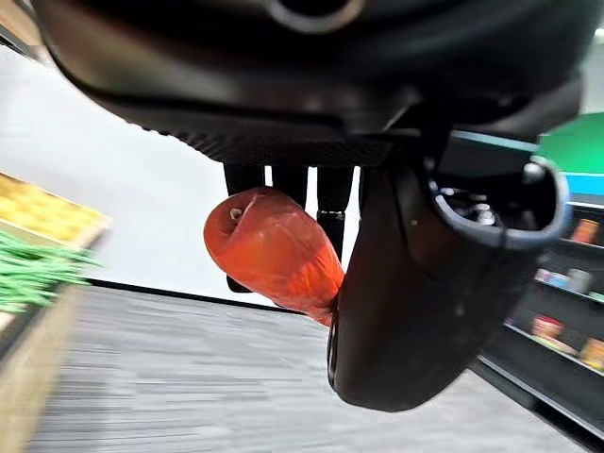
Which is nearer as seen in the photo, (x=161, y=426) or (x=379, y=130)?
(x=379, y=130)

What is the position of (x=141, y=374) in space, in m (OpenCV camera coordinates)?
(-0.719, 0.550, 1.163)

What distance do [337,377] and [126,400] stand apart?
128.1cm

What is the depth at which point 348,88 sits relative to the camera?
0.045 metres

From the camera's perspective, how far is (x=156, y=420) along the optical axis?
98.8cm

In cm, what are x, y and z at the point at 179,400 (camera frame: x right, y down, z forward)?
(-53.1, 62.3, 110.3)

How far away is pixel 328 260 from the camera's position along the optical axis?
9.7 cm

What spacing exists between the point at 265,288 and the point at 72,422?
47.50 inches

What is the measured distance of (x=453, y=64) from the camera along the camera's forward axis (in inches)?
1.67

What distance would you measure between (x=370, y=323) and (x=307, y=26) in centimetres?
5.9

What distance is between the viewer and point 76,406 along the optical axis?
930 mm

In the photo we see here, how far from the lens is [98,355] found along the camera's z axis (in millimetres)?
1184

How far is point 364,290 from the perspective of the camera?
0.066 metres

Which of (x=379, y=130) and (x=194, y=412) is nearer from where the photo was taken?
(x=379, y=130)

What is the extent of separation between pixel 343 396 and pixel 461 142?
77 mm

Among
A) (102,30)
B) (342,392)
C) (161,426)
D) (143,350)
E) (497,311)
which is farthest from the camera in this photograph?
(143,350)

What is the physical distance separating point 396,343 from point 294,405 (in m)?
1.440

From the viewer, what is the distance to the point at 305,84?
45 mm

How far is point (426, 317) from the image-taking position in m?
0.061

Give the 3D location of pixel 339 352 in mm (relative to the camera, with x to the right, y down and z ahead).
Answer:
(6, 33, 83)

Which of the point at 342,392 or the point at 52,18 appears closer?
the point at 52,18

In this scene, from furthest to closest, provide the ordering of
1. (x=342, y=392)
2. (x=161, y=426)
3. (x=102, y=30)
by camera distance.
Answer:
1. (x=161, y=426)
2. (x=342, y=392)
3. (x=102, y=30)
